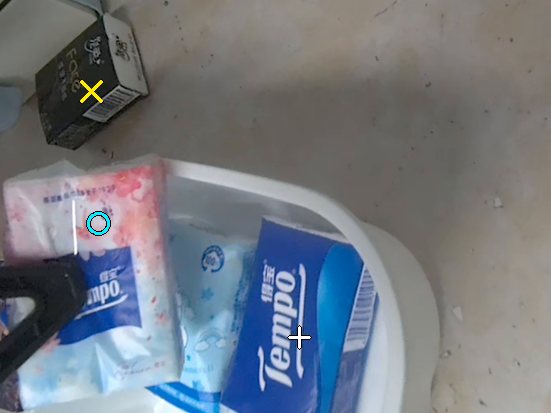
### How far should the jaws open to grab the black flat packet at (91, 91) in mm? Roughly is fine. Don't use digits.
Forty-nine millimetres.

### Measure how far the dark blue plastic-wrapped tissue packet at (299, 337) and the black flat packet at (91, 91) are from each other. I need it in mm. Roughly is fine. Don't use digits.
One hundred eighty-eight millimetres.

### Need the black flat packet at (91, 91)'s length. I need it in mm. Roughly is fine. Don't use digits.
Seventy millimetres.

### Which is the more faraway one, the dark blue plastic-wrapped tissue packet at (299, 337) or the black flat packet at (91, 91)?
The black flat packet.

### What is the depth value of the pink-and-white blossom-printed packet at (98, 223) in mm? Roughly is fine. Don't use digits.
One hundred ninety-one millimetres.

